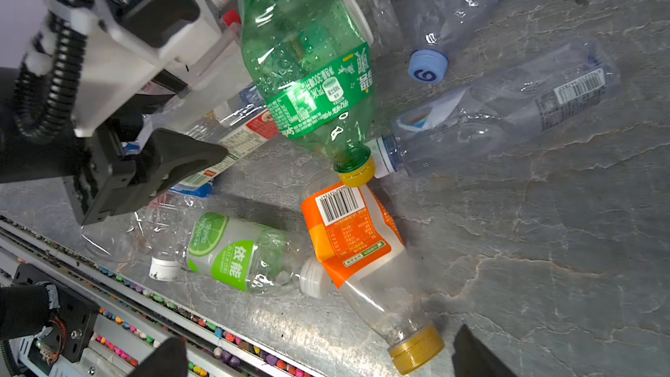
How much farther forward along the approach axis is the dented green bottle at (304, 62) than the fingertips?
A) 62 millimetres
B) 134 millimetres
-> B
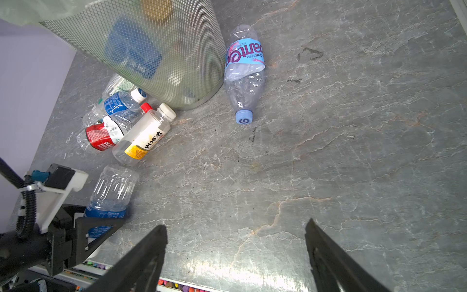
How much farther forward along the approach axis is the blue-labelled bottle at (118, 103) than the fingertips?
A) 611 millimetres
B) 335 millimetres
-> B
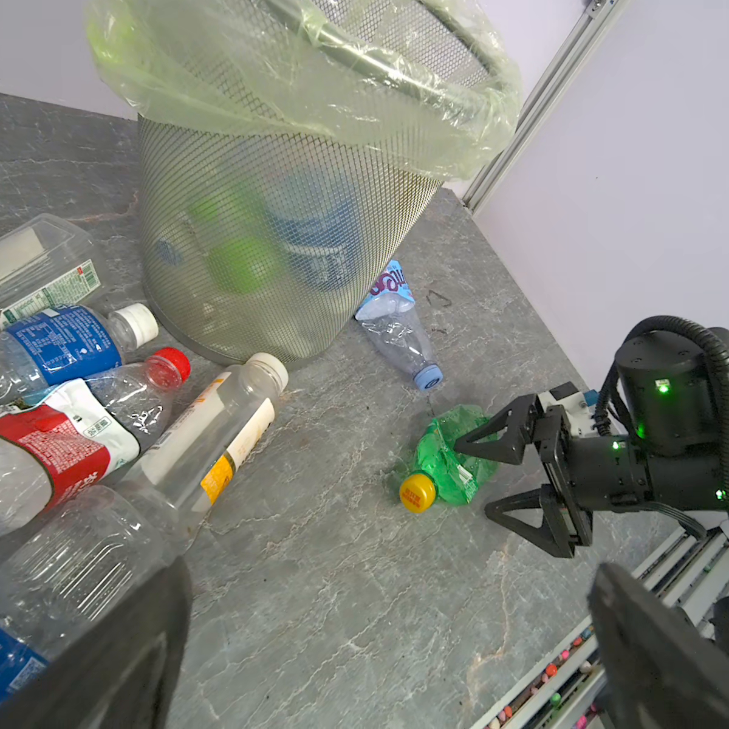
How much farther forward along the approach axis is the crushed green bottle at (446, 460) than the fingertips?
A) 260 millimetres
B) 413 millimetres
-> A
